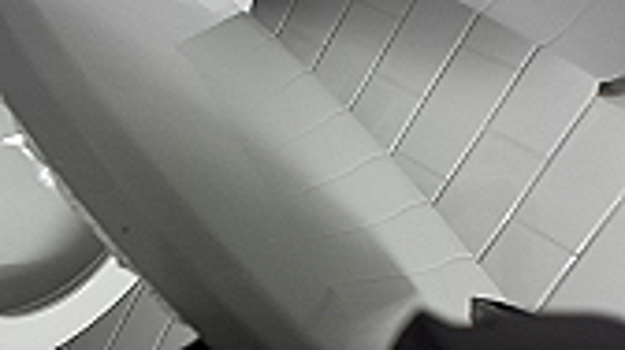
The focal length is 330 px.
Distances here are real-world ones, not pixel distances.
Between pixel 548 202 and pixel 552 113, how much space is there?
0.338 feet

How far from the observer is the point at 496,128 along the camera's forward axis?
0.401 meters

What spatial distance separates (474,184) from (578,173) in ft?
0.345

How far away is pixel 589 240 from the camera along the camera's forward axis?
0.360 meters

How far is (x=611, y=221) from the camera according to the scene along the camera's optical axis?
1.155 ft

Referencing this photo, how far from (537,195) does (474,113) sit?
0.120m

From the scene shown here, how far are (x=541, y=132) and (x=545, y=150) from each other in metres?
0.022

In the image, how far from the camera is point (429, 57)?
16.95 inches

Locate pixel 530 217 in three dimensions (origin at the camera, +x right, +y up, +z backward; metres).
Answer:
(0.257, -0.039, -0.383)

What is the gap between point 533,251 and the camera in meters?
0.380

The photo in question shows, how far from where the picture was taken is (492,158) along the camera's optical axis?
0.401 metres

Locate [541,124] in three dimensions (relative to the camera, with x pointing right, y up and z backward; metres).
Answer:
(0.271, 0.069, -0.384)

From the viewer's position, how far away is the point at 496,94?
0.401m

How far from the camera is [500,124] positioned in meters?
0.399

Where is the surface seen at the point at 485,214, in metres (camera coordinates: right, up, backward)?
(0.215, -0.036, -0.401)

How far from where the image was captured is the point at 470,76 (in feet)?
1.351

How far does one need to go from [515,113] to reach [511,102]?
14 millimetres

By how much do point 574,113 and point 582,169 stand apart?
0.064 metres
